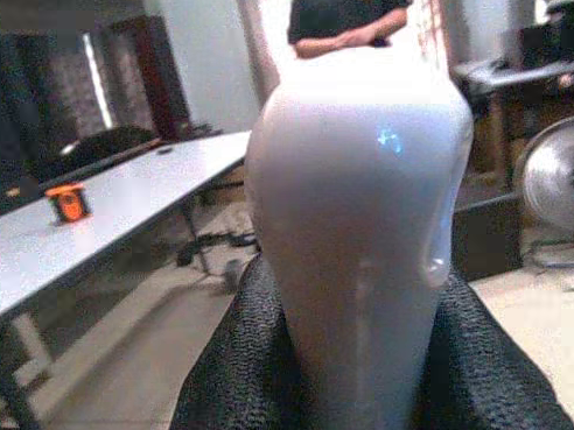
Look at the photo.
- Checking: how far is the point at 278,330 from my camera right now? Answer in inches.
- 2.5 in
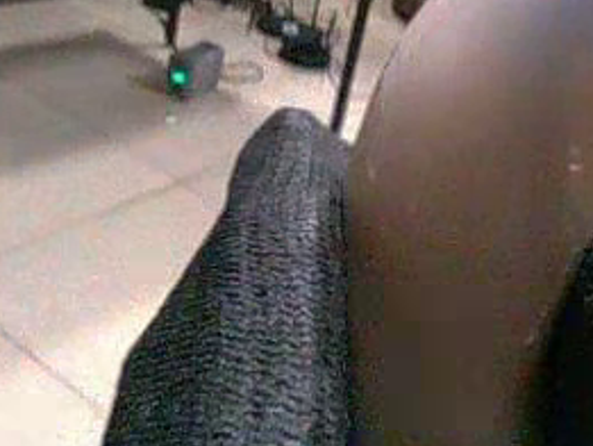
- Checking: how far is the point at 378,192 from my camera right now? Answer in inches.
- 3.0 in
